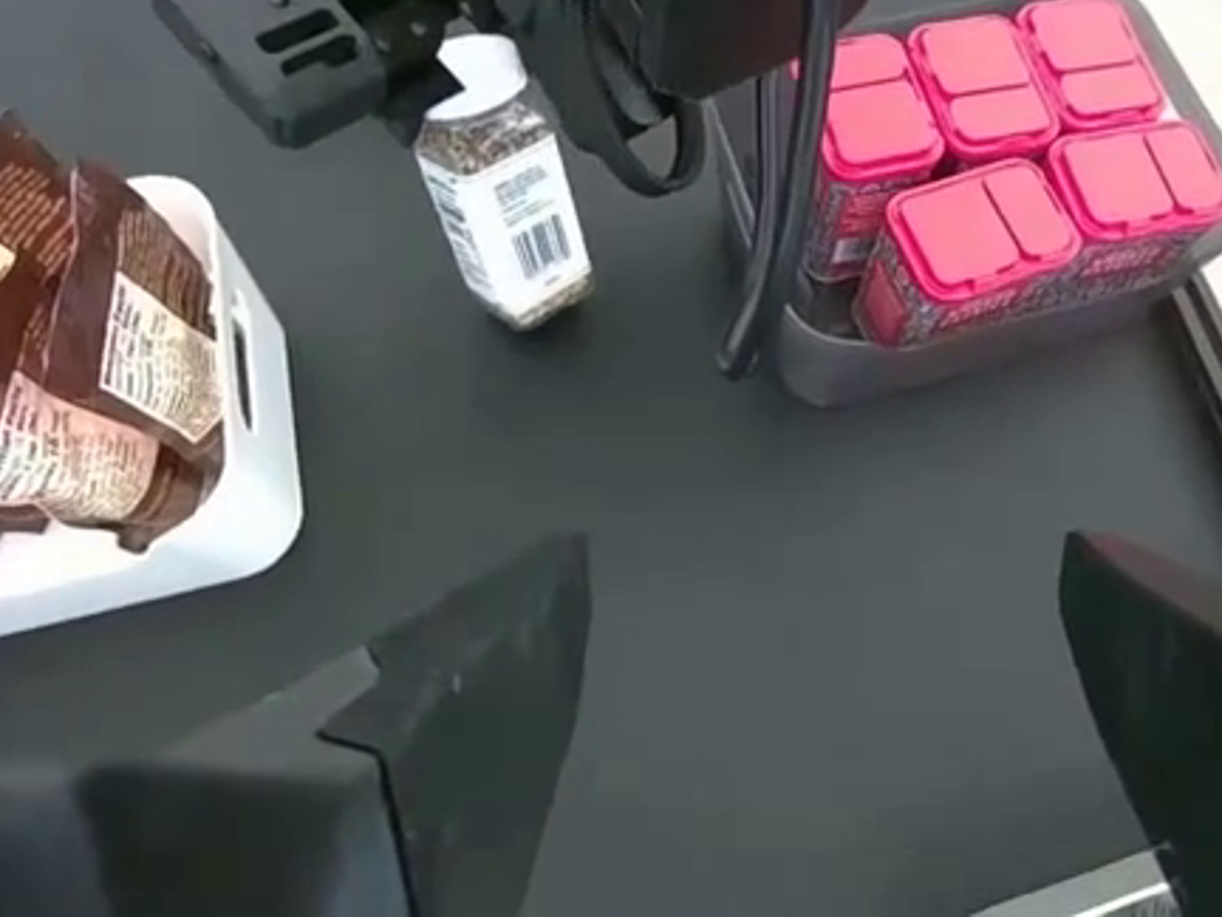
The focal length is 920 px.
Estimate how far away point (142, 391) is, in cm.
28.6
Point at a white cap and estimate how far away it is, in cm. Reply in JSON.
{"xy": [485, 63], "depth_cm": 31.5}
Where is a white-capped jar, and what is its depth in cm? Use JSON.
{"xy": [490, 154], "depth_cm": 32.5}
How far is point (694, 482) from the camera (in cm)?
38.6
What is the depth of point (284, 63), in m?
0.234
